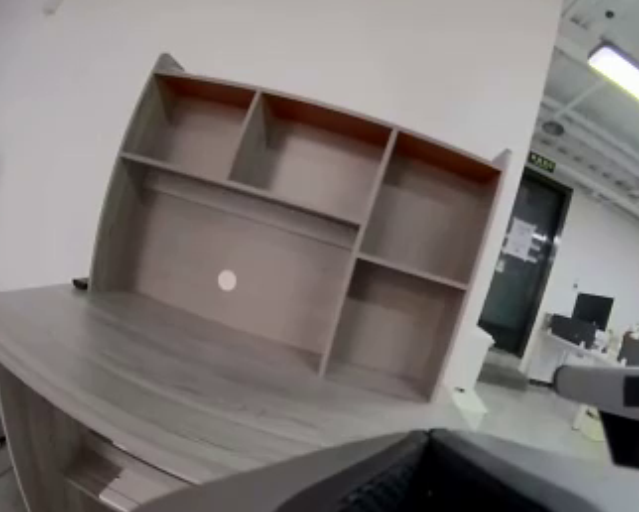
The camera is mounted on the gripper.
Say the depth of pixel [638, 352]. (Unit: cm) 130.5 centimetres
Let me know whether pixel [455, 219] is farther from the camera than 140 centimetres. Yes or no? no
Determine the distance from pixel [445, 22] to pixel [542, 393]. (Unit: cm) 359.0 centimetres
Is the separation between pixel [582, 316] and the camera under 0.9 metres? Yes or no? no
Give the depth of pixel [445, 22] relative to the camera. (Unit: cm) 70.4 centimetres
